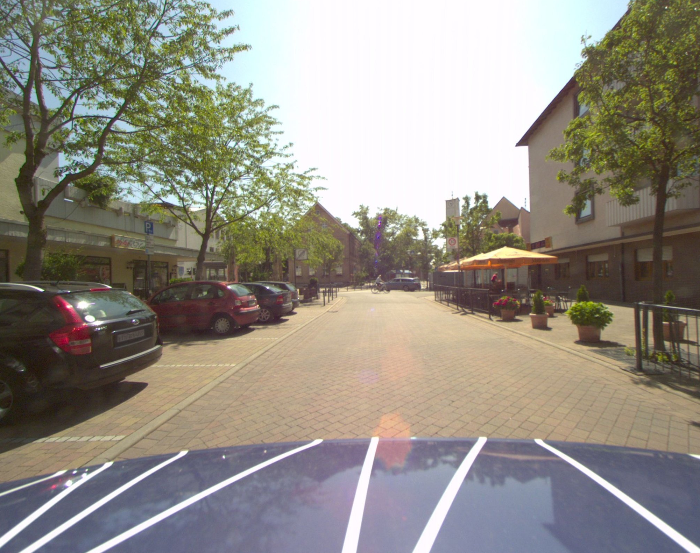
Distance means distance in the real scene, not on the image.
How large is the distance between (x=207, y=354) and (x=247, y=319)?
6.86ft

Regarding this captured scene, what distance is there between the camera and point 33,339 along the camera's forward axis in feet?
12.0

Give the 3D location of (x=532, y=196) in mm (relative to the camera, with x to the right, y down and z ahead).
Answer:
(14292, -6200, 23618)

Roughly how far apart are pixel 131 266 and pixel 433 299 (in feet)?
56.9

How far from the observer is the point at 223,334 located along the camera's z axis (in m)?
8.86

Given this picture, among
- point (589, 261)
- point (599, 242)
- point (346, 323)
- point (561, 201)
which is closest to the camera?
point (346, 323)

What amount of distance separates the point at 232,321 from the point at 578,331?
8.35m

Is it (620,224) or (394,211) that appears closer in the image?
(620,224)

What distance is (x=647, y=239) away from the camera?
1198 centimetres

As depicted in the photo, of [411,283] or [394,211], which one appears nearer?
[411,283]

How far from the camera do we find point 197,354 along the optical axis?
7391 mm

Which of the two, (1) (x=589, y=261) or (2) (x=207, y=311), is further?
(1) (x=589, y=261)

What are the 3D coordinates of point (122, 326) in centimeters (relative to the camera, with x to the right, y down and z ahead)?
(-290, 64, 438)

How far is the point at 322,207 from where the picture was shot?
58.5 m

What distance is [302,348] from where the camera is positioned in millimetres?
7824

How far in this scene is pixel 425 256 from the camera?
136 ft

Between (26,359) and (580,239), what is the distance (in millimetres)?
21438

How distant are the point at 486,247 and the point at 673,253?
37.4ft

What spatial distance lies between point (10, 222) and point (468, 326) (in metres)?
16.2

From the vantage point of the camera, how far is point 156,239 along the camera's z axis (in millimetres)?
19673

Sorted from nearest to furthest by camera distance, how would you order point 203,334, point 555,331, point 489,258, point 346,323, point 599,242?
point 555,331
point 203,334
point 346,323
point 489,258
point 599,242

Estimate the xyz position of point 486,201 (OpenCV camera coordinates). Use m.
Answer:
(9.79, -5.29, 21.80)

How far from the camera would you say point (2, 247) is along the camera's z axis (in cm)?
1207
